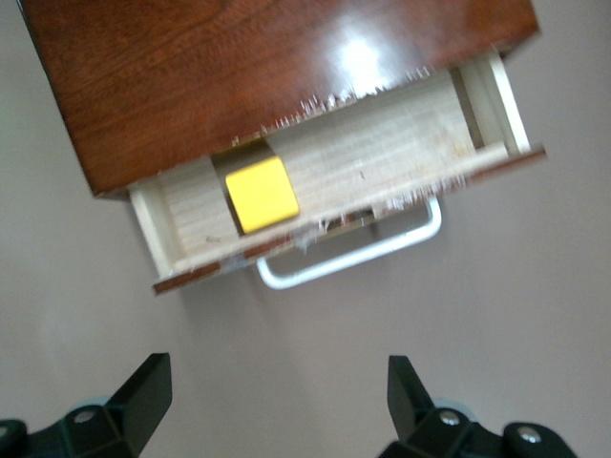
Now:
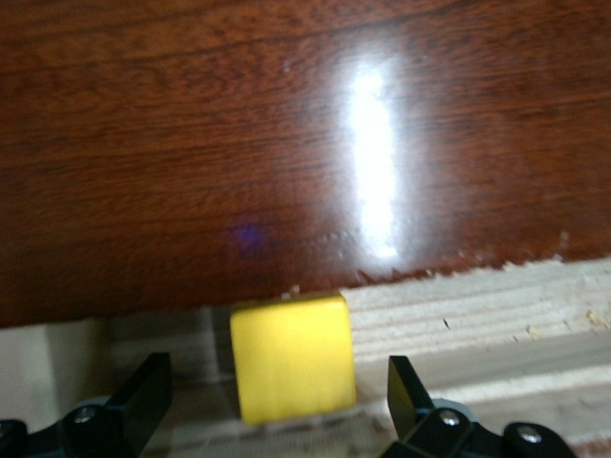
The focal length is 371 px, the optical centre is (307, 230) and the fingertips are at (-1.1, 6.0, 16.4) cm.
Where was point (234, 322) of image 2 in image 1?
[227, 181]
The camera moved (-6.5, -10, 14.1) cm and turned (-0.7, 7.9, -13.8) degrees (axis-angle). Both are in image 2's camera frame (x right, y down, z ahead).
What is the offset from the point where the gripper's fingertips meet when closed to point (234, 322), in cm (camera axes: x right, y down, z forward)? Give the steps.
Match in image 1: (227, 181)
Lens distortion: small
Corrected for the turn = (227, 181) rotated by (0.7, -7.9, 13.8) degrees = (187, 150)
Shift in y = 150 - 322 = -172 px
Pixels from centre = 150 - 230 = -80 px
Depth = (focal length · move down - pixels from centre · move ahead) / shift = (371 · (-10) - (-80) · 14.1) / (-172) = (-3710 - (-1128)) / (-172) = -2582 / (-172) = 15.0 cm
Right of the camera = (x - centre x) · depth / focal length = (234 - 307) · 15.0 / 371 = -3.0 cm
Down from the camera = (y - centre y) · depth / focal length = (322 - 230) · 15.0 / 371 = 3.7 cm
Offset = (right, down, depth) - fingertips = (-3.0, 3.7, 15.0) - (-1.1, 6.0, 16.4) = (-1.9, -2.3, -1.4) cm
Between the fingers? no
